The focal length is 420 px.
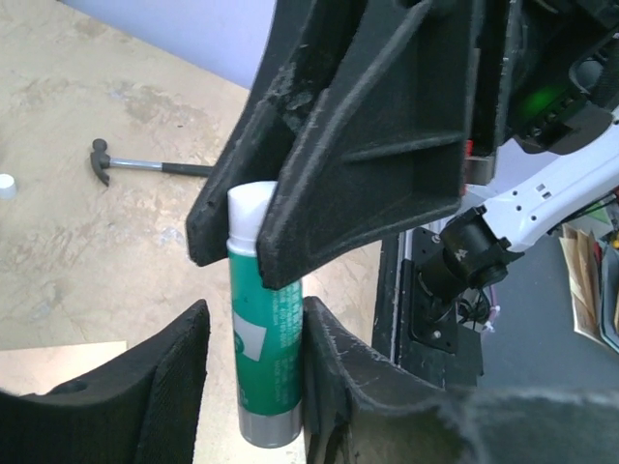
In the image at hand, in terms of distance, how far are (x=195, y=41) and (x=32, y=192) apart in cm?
40.3

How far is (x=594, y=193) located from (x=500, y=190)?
0.390 meters

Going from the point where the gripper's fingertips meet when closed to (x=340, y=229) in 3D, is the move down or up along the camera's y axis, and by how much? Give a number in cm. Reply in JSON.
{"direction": "up", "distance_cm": 2.6}

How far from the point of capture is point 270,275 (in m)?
0.093

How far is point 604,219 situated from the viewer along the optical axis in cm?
88.3

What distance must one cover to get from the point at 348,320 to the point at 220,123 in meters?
0.359

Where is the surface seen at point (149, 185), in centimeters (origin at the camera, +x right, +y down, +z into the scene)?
(-20.8, -6.1, 52.4)

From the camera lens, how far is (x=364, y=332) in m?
0.532

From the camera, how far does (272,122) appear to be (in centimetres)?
12.1

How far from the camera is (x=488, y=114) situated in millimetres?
134

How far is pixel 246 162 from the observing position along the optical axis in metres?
0.115

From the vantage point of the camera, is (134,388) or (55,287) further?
(55,287)

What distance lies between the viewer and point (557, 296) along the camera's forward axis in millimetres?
720

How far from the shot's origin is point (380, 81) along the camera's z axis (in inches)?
4.32

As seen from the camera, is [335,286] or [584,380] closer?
[335,286]

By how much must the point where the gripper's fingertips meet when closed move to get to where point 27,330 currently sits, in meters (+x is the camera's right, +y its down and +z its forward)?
(-0.250, 0.068, 0.226)

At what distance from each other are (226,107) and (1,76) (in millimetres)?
314

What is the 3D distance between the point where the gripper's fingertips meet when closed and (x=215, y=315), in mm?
333

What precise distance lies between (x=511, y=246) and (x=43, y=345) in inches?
19.89

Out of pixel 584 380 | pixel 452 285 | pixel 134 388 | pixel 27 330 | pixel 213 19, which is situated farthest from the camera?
pixel 213 19

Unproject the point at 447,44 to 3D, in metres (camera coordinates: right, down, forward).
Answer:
(0.037, -0.051, 0.116)

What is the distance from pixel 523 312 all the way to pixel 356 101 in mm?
664

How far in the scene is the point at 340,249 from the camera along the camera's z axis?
0.353 feet

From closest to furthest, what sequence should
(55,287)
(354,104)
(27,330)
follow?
(354,104) < (27,330) < (55,287)

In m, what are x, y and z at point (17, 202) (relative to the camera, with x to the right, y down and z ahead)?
(-0.326, -0.033, 0.439)

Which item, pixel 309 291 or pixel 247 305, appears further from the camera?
pixel 309 291

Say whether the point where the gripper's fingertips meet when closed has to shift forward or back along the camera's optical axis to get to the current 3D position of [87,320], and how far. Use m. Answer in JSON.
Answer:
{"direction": "forward", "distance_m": 0.253}
